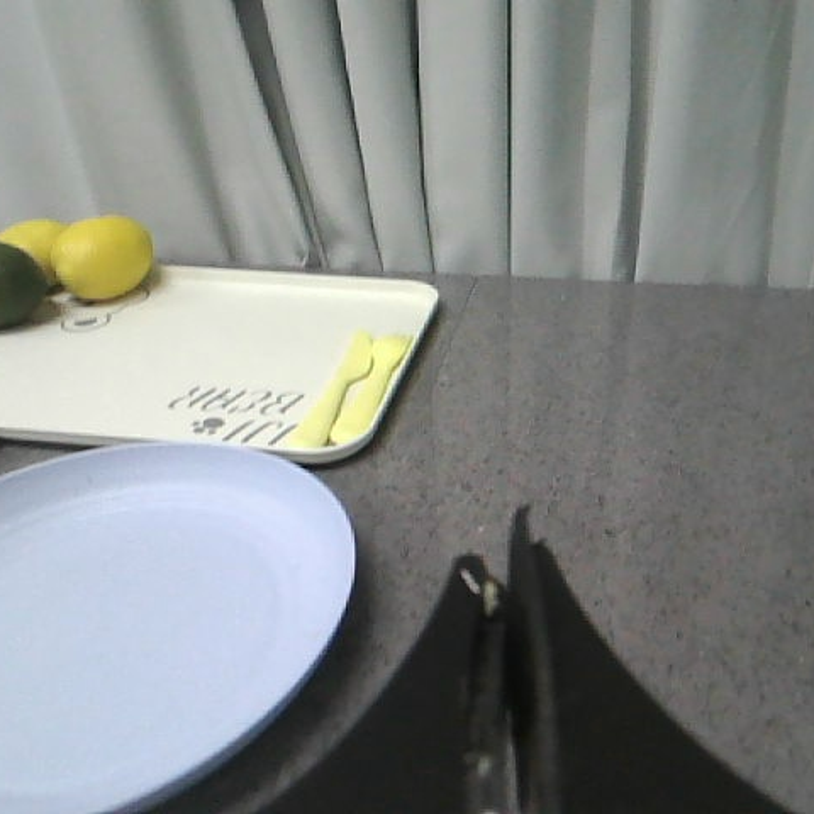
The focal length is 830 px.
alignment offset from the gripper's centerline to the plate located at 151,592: Left 16.5 centimetres; down 16.2 centimetres.
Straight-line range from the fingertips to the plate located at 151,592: 33.5 centimetres.
